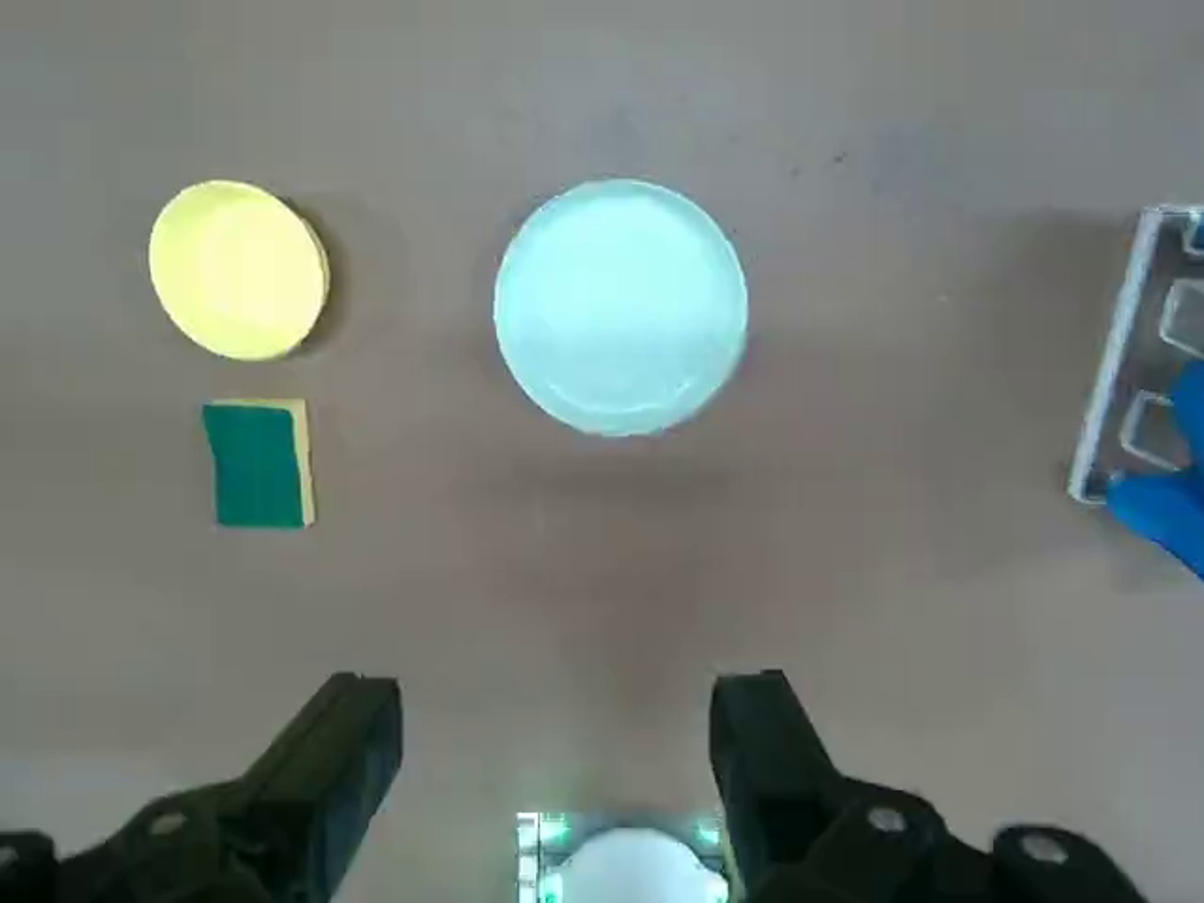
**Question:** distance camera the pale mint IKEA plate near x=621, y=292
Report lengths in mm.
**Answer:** The camera is 542 mm from the pale mint IKEA plate near x=621, y=292.

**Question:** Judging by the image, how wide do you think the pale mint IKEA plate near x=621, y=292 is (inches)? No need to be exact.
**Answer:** I'd put it at 7 in.

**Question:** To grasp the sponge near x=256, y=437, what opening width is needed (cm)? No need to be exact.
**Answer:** Maybe 8 cm.

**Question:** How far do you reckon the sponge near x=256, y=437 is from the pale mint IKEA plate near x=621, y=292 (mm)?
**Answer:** Roughly 311 mm.

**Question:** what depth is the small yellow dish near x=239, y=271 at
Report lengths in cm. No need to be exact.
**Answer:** The small yellow dish near x=239, y=271 sits about 54 cm away.

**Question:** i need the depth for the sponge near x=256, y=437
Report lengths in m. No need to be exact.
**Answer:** Roughly 0.58 m.

